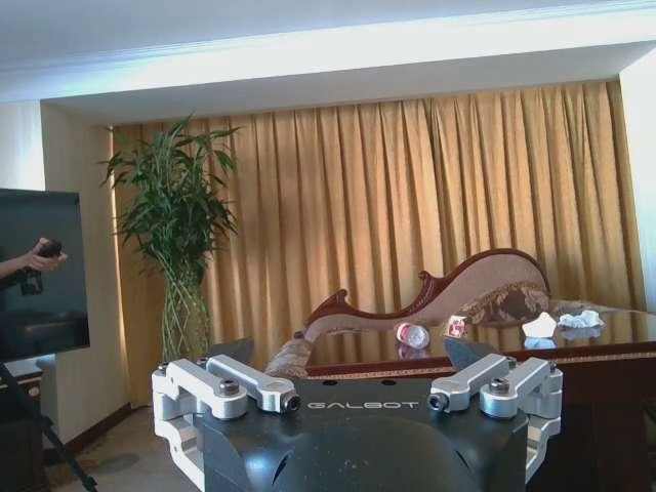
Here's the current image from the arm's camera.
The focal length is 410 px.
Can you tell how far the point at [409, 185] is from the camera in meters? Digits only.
3.26
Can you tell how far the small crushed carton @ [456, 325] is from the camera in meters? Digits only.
1.20
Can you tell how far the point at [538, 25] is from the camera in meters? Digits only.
2.44
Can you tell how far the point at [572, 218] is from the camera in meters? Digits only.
3.21
